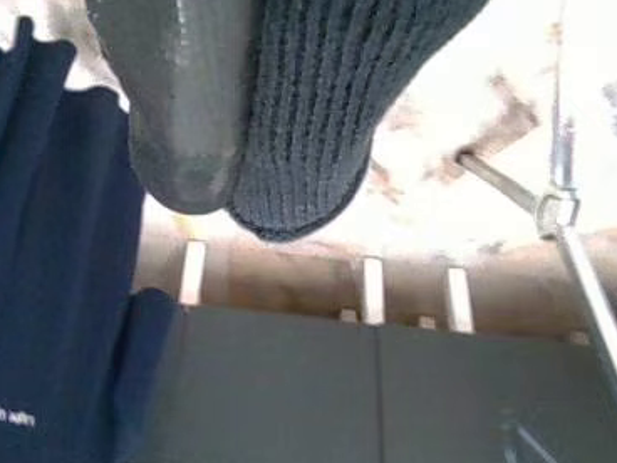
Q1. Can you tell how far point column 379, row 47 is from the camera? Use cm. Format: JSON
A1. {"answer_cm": 7.4}

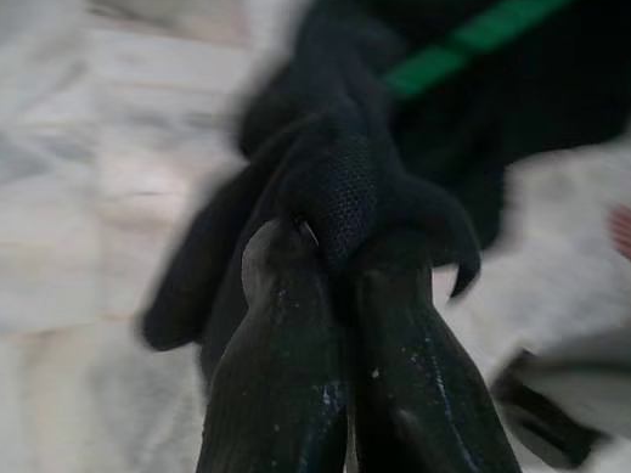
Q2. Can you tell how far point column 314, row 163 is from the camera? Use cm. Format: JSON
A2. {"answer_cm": 9.1}

